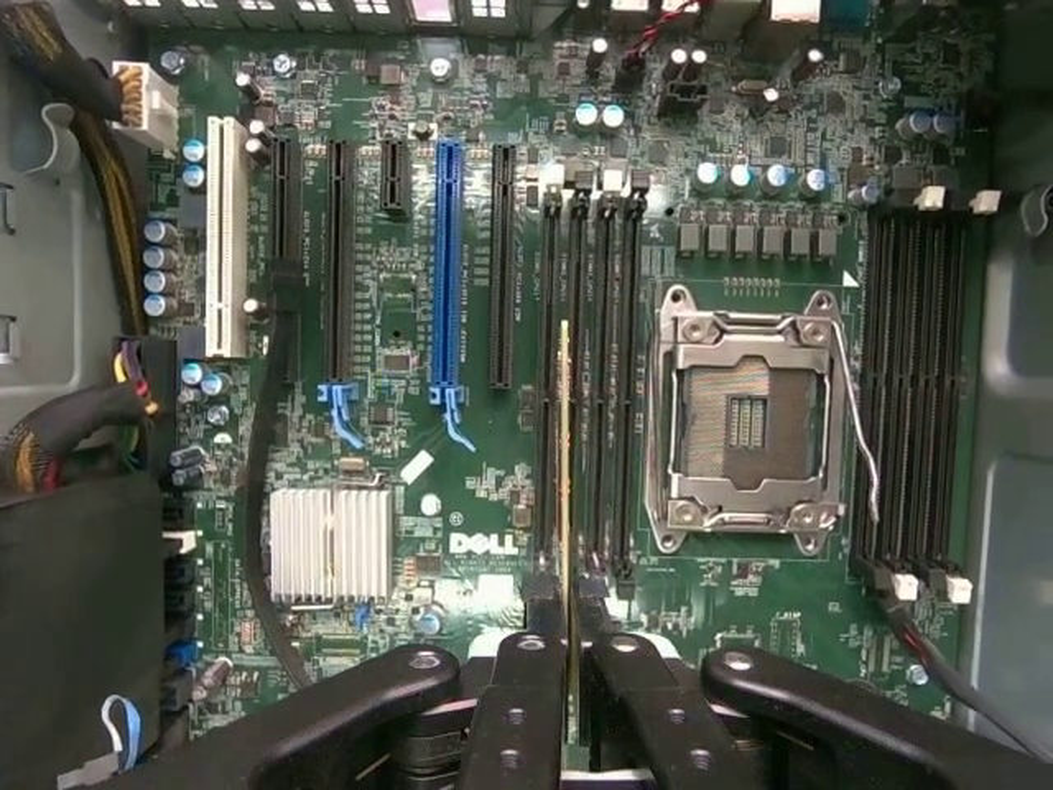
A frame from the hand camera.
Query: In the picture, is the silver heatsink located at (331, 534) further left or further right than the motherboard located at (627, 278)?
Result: left
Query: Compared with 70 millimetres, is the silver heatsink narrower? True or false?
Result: True
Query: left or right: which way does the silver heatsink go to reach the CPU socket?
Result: right
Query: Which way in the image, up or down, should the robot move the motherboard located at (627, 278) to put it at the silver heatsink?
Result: down
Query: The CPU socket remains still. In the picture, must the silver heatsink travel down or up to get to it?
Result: up
